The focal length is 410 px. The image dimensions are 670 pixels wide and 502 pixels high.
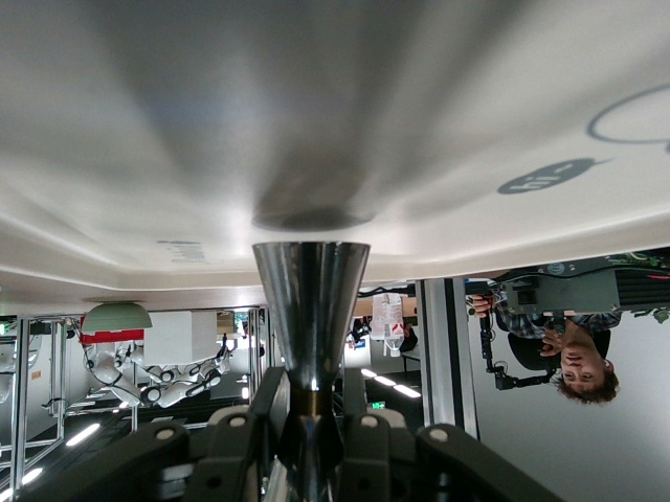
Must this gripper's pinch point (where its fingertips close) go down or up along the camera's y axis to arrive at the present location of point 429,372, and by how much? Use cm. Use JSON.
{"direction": "down", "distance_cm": 5.7}

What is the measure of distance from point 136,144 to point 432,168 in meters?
0.06

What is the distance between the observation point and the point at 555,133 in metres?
0.07

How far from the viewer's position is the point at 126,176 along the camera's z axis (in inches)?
3.31

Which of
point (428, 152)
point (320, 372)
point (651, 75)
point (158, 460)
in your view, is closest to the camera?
point (651, 75)

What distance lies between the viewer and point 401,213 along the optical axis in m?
0.14

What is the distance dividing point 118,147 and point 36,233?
0.250ft

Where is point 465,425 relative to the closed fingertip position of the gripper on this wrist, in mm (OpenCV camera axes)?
(135, 105, 233)

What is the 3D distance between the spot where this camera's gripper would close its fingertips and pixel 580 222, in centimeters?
13.4

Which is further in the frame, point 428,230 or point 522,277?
point 522,277

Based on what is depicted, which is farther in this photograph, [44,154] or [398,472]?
[398,472]

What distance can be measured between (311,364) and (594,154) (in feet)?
0.30

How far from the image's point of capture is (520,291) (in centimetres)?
43.7

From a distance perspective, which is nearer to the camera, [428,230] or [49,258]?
[49,258]

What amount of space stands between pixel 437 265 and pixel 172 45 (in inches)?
10.57

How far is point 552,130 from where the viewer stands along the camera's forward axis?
0.241 feet

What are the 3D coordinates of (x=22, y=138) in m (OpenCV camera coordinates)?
(-0.050, -0.018, 0.063)

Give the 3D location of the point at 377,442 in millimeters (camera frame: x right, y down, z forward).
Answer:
(10, 50, 107)

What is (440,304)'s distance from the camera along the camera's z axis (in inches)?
16.30

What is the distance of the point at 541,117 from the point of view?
6.8cm

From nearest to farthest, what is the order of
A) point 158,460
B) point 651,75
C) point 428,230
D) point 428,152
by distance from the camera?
point 651,75
point 428,152
point 158,460
point 428,230

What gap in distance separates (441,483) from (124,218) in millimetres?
114

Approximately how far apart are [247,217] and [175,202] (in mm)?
26

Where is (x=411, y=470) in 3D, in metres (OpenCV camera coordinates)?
(0.020, 0.057, 0.107)

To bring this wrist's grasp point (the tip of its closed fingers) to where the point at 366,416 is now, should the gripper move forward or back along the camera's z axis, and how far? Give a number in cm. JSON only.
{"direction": "back", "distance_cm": 4.2}

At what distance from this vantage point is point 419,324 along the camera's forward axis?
1.438ft

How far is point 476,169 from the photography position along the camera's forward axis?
9.4 centimetres
